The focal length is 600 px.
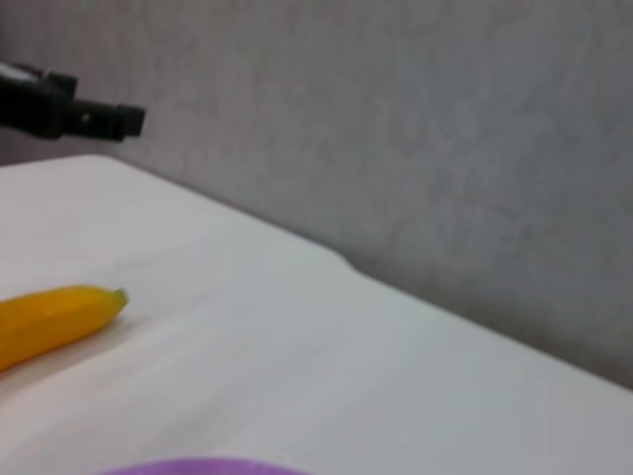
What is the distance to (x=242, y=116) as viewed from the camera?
698 mm

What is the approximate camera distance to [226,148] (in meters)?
0.72

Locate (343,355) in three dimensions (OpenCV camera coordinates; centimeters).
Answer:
(1.6, 9.2, 47.3)

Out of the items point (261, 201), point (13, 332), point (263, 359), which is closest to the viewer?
point (13, 332)

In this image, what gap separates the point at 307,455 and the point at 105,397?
136 millimetres

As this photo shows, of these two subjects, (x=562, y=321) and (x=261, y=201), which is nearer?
(x=562, y=321)

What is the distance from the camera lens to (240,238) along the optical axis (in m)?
0.65

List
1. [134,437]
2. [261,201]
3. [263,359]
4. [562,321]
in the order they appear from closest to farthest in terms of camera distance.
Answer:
1. [134,437]
2. [263,359]
3. [562,321]
4. [261,201]

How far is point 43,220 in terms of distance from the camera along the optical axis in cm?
61.8

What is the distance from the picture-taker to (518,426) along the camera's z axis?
42.7cm

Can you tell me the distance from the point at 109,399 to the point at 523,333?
1.193 ft

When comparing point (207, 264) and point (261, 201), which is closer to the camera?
point (207, 264)

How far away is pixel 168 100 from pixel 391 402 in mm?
507

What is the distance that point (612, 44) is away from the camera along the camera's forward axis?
46.8 centimetres

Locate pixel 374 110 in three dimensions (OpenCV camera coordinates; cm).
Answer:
(5.1, -12.8, 59.8)

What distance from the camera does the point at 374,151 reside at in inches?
23.91

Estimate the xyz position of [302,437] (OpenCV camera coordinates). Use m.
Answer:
(-0.013, 0.126, 0.381)

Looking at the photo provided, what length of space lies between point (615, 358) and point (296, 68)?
417mm

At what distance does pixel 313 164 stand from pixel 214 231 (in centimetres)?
13.1

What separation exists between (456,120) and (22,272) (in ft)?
1.33

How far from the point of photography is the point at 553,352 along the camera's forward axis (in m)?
0.54

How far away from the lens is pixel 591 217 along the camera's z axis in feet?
1.65

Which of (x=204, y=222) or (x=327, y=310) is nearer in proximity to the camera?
(x=327, y=310)
